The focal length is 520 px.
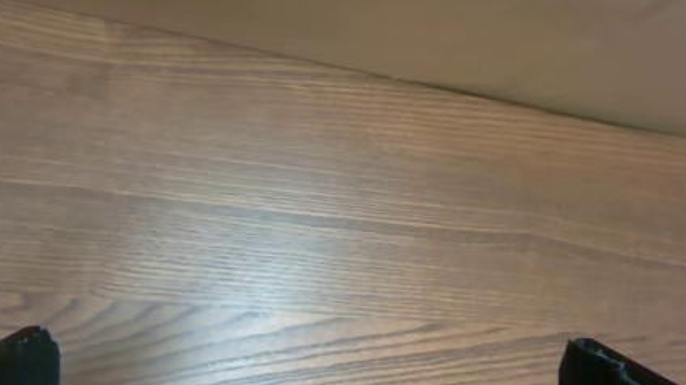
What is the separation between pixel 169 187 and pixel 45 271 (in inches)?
4.70

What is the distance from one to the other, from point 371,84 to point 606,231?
33.1 centimetres

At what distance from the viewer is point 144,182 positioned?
451 millimetres

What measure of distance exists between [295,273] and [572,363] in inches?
15.71

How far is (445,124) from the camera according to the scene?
587 mm

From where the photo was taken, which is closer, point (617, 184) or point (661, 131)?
point (617, 184)

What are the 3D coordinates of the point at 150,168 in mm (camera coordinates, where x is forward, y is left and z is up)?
(456, 172, 22)

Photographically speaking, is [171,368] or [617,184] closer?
[171,368]

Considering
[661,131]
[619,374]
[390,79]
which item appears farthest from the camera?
[661,131]

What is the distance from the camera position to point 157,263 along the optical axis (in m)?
0.44

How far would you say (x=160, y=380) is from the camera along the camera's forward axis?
41.9 cm

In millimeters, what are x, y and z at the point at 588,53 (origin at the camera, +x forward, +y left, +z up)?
(513, -237, 134)

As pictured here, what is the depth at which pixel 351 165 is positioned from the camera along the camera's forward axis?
0.53 m

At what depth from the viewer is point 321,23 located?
465 millimetres

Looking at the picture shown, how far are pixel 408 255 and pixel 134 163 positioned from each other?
0.904 ft

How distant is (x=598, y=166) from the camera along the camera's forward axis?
2.155ft

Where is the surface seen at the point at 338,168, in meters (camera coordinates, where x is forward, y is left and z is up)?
(0.525, 0.005, 0.025)

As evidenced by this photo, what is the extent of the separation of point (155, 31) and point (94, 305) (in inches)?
10.16

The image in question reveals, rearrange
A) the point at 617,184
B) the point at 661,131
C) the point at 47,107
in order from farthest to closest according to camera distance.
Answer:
the point at 661,131
the point at 617,184
the point at 47,107

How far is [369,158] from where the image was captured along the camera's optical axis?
0.54 meters

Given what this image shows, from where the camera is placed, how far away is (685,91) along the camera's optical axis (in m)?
0.59

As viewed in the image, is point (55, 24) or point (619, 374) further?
point (55, 24)

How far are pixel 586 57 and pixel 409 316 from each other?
30.7cm
